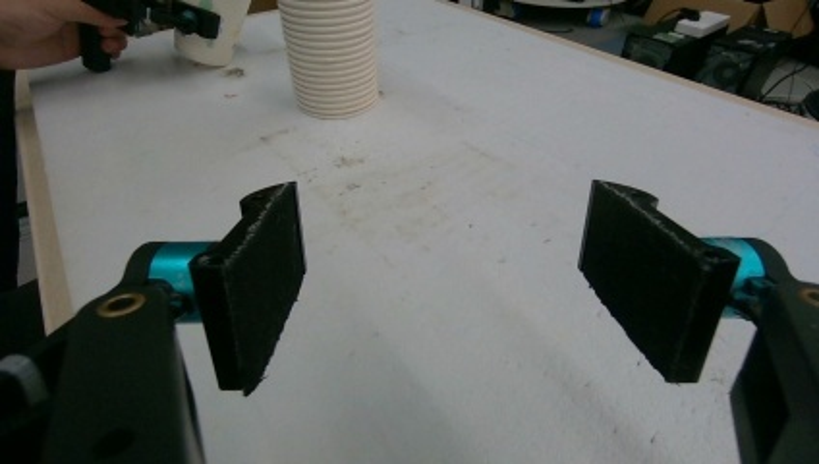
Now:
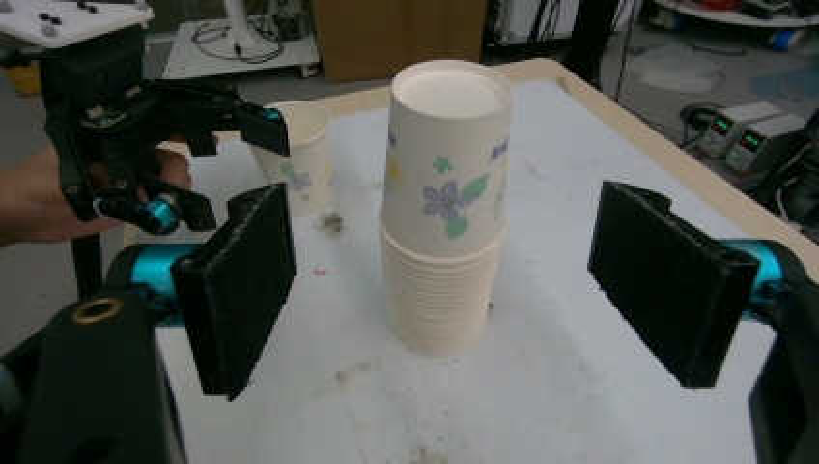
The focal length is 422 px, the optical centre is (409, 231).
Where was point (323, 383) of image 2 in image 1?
[250, 144]
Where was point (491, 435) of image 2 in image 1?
[395, 145]
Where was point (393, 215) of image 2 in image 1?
out of view
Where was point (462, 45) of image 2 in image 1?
hidden
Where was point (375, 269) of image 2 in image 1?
[280, 88]
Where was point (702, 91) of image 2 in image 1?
hidden
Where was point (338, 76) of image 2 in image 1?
hidden
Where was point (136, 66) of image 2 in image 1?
out of view
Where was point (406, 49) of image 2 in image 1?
hidden
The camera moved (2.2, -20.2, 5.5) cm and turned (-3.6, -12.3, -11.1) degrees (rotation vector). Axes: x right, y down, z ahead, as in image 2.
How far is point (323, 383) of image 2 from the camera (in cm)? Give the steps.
In image 1: (250, 144)
Lens distortion: small
Corrected for the turn = (250, 144) rotated by (3.6, 12.3, 11.1) degrees = (366, 102)
Disparity in y = 102 - 383 = -281 px
Pixels from centre = 102 - 231 = -129 px
Depth = (focal length · move down - pixels from centre · move ahead) / disparity = (422 · (-20.2) - (-129) · 5.5) / (-281) = (-8524.4 - (-709.5)) / (-281) = -7814.9 / (-281) = 27.8 cm
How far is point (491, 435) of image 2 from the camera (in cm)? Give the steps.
In image 1: (395, 145)
Lens distortion: small
Corrected for the turn = (395, 145) rotated by (3.6, 12.3, 11.1) degrees = (507, 123)
Disparity in y = 123 - 435 = -312 px
Pixels from centre = 123 - 231 = -108 px
Depth = (focal length · move down - pixels from centre · move ahead) / disparity = (422 · (-20.2) - (-108) · 5.5) / (-312) = (-8524.4 - (-594)) / (-312) = -7930.4 / (-312) = 25.4 cm
